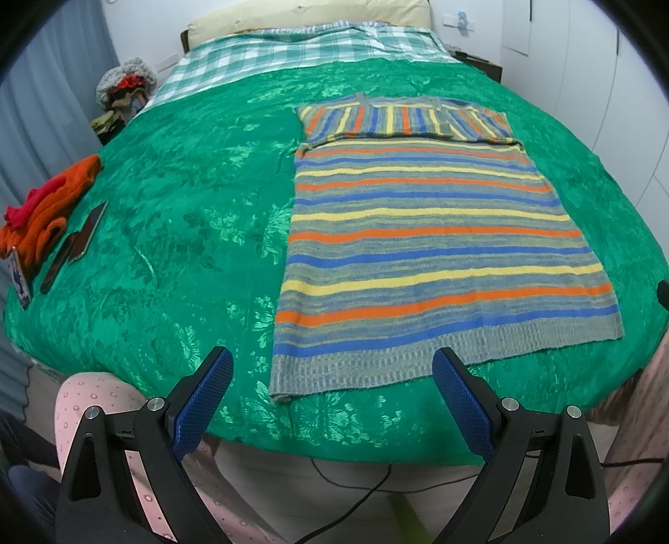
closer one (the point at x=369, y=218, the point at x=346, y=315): the point at x=346, y=315
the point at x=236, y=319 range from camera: 0.19 meters
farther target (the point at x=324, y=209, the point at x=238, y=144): the point at x=238, y=144
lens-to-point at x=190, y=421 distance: 0.06 meters
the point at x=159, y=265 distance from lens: 0.23 meters
